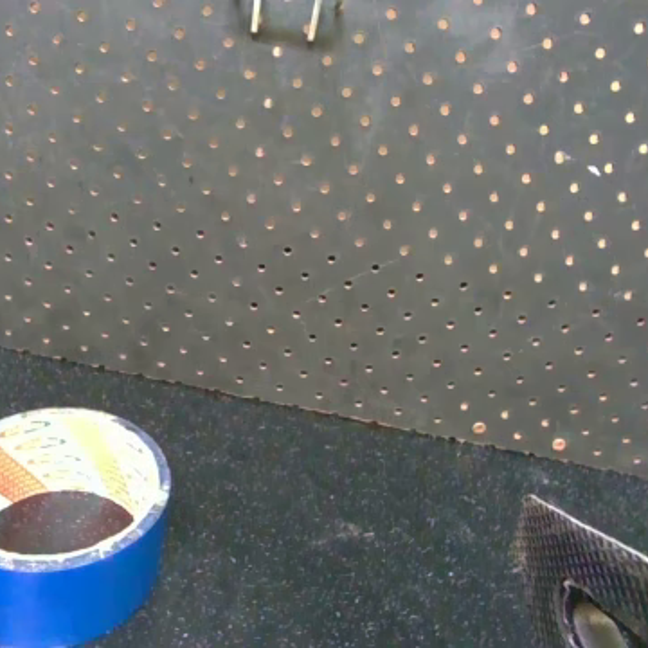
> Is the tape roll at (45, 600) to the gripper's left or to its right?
left
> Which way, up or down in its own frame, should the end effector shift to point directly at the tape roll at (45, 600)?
down
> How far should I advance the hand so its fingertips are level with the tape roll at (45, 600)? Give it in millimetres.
67mm
